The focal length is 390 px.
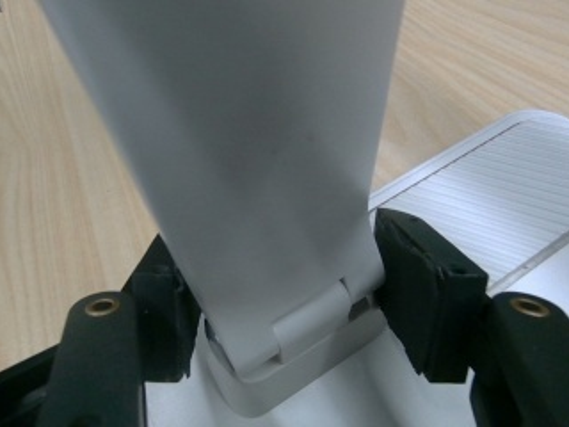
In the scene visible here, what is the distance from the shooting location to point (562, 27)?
0.215m

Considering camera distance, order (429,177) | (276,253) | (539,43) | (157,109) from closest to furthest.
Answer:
1. (157,109)
2. (276,253)
3. (429,177)
4. (539,43)

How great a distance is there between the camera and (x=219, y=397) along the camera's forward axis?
0.348 ft

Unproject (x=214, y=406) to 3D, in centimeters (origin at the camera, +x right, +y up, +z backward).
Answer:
(-2.0, -5.4, -10.6)

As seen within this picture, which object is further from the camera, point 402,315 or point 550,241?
point 550,241

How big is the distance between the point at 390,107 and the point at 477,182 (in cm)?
5.3

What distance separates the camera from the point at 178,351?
70mm

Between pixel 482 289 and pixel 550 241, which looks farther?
pixel 550 241

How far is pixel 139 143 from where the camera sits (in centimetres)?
4.5

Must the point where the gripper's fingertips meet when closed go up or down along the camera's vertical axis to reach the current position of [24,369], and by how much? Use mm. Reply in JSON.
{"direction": "down", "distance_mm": 18}

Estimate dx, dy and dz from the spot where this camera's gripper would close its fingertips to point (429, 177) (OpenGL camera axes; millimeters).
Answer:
(56, 21, -43)

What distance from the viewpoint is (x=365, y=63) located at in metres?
0.053

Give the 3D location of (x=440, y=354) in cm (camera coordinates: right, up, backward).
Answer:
(2.8, -2.6, -7.3)

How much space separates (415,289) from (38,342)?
11.8 cm

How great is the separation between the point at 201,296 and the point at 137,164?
2.6 cm

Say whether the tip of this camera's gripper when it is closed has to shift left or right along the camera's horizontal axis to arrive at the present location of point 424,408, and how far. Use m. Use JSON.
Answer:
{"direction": "right", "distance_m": 0.033}

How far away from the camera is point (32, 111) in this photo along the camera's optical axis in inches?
7.66

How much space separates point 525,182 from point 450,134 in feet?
0.114

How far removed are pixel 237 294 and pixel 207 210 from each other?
0.061 feet

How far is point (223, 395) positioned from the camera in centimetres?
9.5

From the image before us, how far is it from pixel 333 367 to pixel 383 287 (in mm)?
25

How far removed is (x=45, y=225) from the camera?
14.9cm

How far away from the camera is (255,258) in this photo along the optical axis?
0.064 meters

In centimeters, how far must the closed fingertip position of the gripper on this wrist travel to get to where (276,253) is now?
4.7

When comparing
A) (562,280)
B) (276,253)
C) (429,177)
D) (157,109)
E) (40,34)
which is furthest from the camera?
(40,34)

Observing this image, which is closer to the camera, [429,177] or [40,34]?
[429,177]

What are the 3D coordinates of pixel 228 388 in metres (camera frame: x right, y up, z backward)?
(-0.013, -0.040, -0.087)
